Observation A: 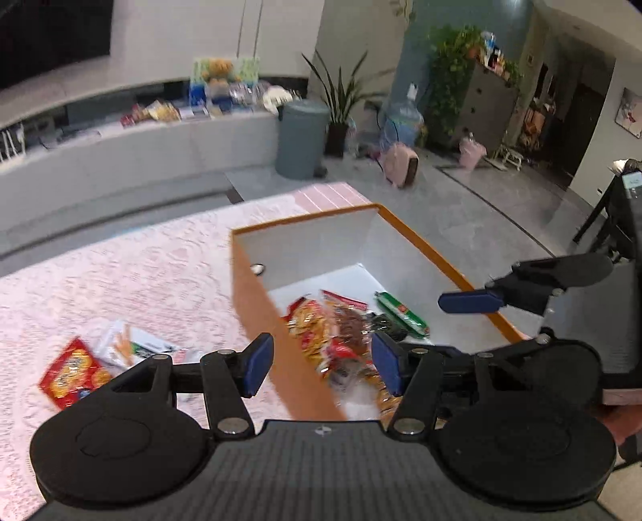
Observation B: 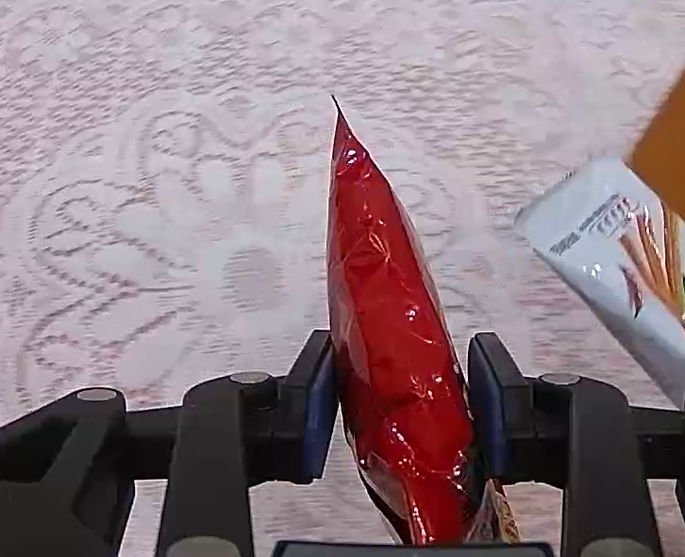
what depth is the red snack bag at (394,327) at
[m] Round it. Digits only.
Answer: 0.12
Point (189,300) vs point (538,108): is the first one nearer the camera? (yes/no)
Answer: yes
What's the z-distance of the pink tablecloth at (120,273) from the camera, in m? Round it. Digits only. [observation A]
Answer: 0.37
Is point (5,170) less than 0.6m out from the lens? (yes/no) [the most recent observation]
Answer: yes
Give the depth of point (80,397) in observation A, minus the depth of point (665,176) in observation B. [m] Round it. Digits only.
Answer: -0.15
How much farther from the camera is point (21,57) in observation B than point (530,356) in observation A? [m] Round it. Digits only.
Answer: 0.25
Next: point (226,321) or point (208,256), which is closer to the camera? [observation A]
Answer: point (226,321)
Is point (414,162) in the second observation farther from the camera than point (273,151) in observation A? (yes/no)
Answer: no
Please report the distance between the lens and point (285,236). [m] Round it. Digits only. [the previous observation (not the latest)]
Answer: 0.34
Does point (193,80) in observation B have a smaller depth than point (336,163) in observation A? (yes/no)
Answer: yes
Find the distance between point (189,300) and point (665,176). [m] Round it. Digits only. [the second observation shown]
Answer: 0.26
